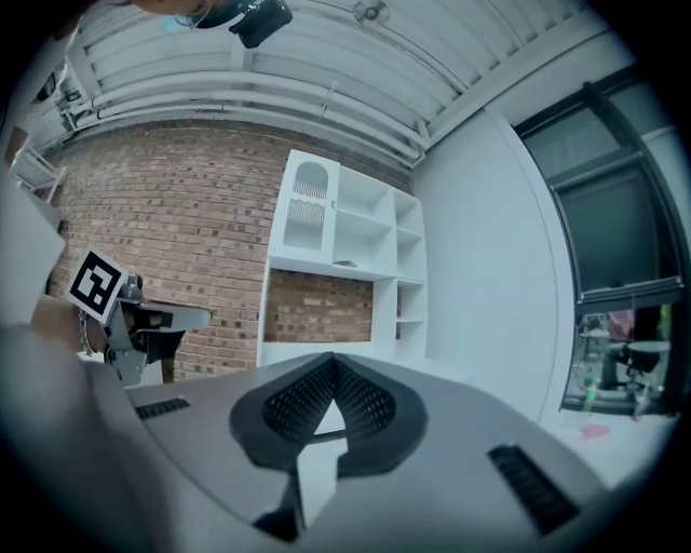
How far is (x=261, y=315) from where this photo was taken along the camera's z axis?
24.41 inches

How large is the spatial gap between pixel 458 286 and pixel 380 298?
0.592 m

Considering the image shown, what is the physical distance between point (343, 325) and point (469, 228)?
113.4 centimetres

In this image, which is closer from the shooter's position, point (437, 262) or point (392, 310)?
point (392, 310)

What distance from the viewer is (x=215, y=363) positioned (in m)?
0.731

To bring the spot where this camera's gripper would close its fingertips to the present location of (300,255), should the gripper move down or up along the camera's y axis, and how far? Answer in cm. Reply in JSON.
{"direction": "up", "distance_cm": 14.5}

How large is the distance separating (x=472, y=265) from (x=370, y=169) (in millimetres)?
1192

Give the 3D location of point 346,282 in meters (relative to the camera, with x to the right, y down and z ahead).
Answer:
(0.050, 0.042, 1.109)

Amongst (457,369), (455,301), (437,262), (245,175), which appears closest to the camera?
(457,369)

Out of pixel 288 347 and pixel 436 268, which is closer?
pixel 288 347

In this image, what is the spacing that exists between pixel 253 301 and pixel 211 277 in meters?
0.286

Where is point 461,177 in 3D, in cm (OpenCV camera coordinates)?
(98.7, -79.4, 100.6)

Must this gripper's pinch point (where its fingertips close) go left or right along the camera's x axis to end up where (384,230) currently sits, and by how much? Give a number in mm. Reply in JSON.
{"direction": "right", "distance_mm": 304}

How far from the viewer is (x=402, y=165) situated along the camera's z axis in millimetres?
1480

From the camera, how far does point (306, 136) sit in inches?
44.97

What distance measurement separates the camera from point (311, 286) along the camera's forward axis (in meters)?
1.015

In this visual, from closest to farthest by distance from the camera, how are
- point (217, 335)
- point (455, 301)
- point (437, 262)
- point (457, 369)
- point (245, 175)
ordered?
1. point (457, 369)
2. point (217, 335)
3. point (245, 175)
4. point (455, 301)
5. point (437, 262)

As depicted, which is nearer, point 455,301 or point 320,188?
point 320,188

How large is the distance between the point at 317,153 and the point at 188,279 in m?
1.311

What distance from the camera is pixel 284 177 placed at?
71.6cm

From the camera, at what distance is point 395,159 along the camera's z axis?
1.336m

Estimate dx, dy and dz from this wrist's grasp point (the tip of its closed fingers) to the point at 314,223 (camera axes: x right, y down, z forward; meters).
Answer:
(-0.109, -0.311, 0.654)

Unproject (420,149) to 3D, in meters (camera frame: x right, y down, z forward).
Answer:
(0.769, -1.193, 1.207)

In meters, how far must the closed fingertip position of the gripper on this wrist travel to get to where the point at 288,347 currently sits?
0.859

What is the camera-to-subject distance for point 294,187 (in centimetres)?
73.5

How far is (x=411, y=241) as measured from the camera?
1.114 meters

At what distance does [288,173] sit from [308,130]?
0.858 meters
